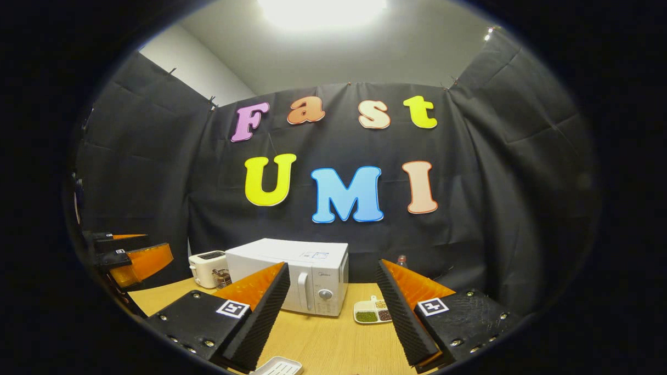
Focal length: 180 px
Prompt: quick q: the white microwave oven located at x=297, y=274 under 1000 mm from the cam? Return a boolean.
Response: true

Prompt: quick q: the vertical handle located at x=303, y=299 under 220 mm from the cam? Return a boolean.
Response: false

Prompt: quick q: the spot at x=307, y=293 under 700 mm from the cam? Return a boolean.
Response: true

